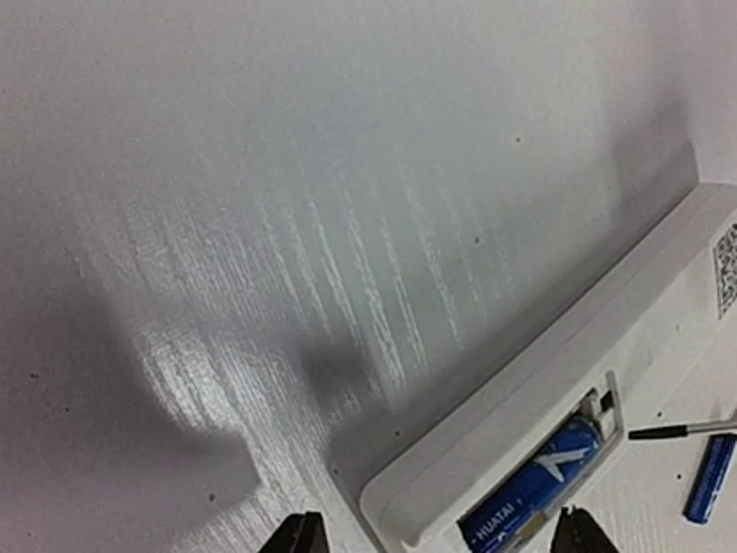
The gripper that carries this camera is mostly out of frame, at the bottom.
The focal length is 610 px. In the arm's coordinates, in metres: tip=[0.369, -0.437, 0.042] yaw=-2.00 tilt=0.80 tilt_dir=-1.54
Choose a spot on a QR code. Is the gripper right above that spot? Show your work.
QR code: pixel (736, 246)
Where the gripper would land: (394, 518)
Gap right in the image ≈ 0.122 m
Gap up in the image ≈ 0.039 m
Image right, in the arm's axes = (cos(yaw), sin(yaw)) = (cos(-2.00), sin(-2.00)) = (-0.416, -0.909)
Image up, in the arm's axes = (-sin(yaw), cos(yaw)) = (0.909, -0.416)
Move = gap right * image right + gap up * image up = 0.122 * (-0.416, -0.909) + 0.039 * (0.909, -0.416) = (-0.015, -0.127) m
Goal = tip + move = (0.369, -0.437) + (-0.015, -0.127) = (0.354, -0.564) m
Length of the move = sqrt((-0.015)^2 + (-0.127)^2) = 0.128 m
Lined up (within 0.02 m)? 0.128 >= 0.02, so no
